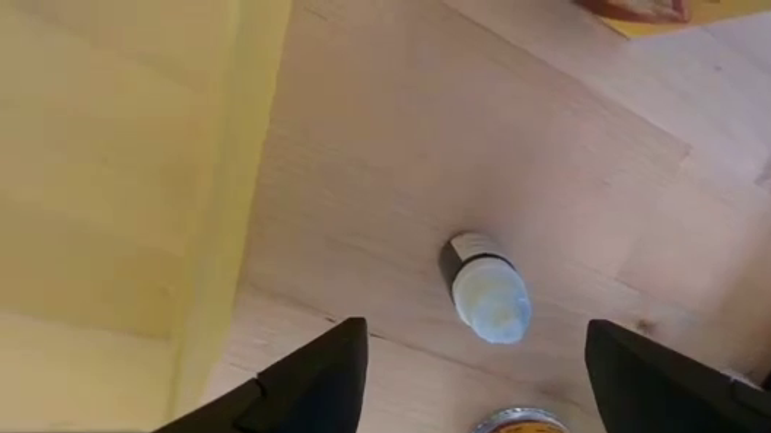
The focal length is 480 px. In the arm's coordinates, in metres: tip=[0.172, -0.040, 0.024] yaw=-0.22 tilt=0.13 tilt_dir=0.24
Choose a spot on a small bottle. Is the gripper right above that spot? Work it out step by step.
Small bottle: pixel (484, 279)
Spot straight below the gripper: (484, 340)
Gap right in the image ≈ 0.001 m
Gap up in the image ≈ 0.014 m
Image right, in the arm's axes = (cos(yaw), sin(yaw)) = (cos(-0.22), sin(-0.22)) = (0.976, -0.218)
Image up, in the arm's axes = (-sin(yaw), cos(yaw)) = (0.218, 0.976)
Move = gap right · image right + gap up · image up = 0.001 · (0.976, -0.218) + 0.014 · (0.218, 0.976) = (0.004, 0.013) m
Goal = tip + move = (0.172, -0.040) + (0.004, 0.013) = (0.176, -0.027) m
Length of the move = √(0.004² + 0.013²) = 0.014 m
Lined up (within 0.02 m)? 0.014 < 0.02, so yes
